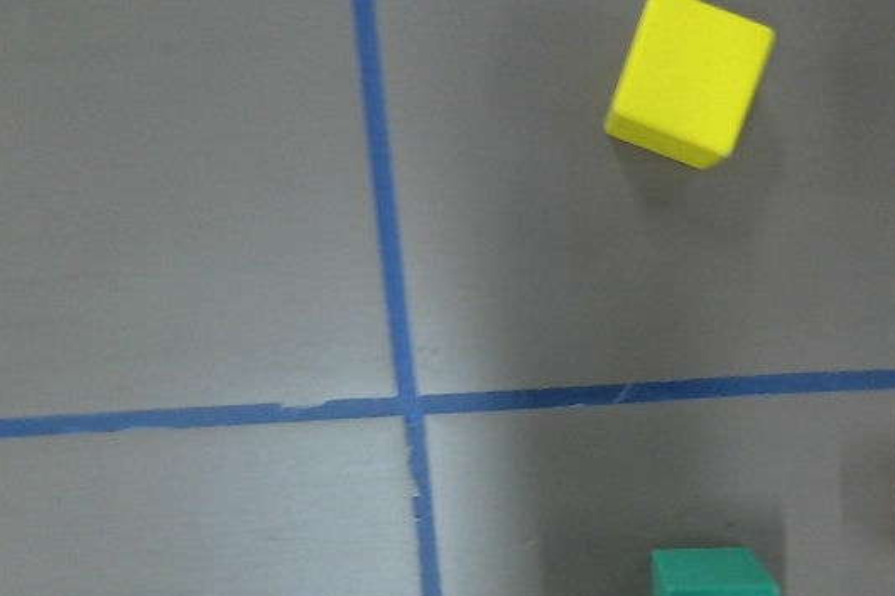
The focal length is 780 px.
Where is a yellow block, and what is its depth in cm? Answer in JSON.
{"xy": [698, 58], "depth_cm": 30.1}
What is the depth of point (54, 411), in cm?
38.8
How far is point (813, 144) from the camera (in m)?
0.355
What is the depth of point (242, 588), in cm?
40.3
